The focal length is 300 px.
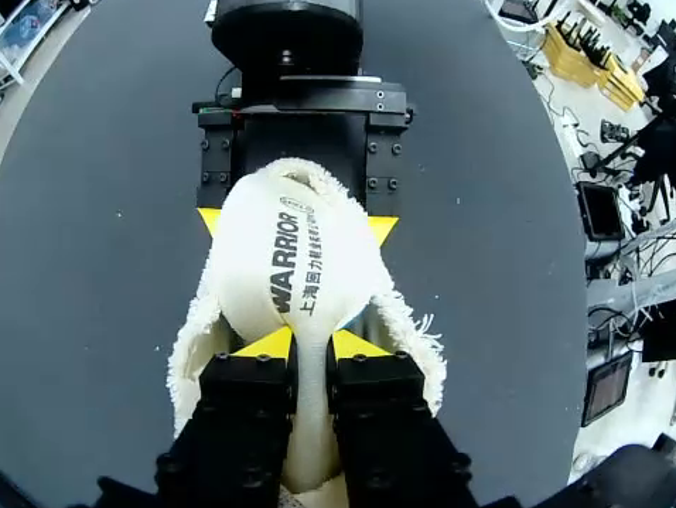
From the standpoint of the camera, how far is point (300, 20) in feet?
0.271

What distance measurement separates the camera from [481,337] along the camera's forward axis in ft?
0.627

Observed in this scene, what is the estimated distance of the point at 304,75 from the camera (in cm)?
14.2

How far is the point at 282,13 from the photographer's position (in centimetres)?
7.8

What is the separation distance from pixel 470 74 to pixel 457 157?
0.115m

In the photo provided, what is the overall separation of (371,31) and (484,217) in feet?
0.720

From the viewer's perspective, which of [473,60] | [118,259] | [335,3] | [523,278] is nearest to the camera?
[335,3]

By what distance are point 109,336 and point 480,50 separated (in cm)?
45.8

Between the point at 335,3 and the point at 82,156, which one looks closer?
the point at 335,3

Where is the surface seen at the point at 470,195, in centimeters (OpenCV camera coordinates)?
(10.3, -4.2, 21.3)

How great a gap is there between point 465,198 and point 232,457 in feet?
0.717

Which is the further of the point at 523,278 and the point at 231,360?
the point at 523,278

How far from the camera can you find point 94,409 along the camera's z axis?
15.4 centimetres

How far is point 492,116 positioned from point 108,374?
0.395 meters

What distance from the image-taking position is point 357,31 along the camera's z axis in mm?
95

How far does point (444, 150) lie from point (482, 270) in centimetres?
9.9

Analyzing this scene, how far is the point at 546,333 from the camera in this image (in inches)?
7.65

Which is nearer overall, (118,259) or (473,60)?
(118,259)

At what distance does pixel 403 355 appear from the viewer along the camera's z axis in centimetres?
8.8

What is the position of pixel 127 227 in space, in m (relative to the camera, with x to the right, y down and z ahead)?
(-0.161, -0.016, 0.188)

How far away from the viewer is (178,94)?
8.54 inches

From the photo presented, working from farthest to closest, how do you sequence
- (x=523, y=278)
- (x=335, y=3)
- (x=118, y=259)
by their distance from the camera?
(x=523, y=278) → (x=118, y=259) → (x=335, y=3)

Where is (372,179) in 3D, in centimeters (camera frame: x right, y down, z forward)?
(2.0, -4.2, 16.5)
